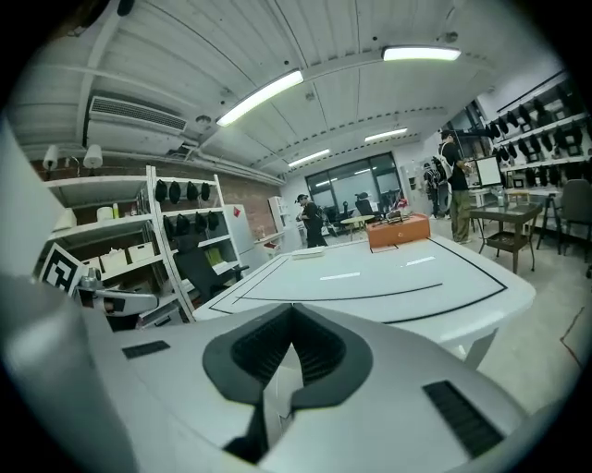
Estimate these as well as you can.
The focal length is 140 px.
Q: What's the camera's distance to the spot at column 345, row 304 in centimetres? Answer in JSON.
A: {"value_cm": 26.3}
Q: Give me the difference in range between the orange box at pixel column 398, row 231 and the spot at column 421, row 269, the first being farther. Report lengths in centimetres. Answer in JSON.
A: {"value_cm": 19.5}
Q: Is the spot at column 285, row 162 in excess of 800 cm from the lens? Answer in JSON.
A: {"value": false}
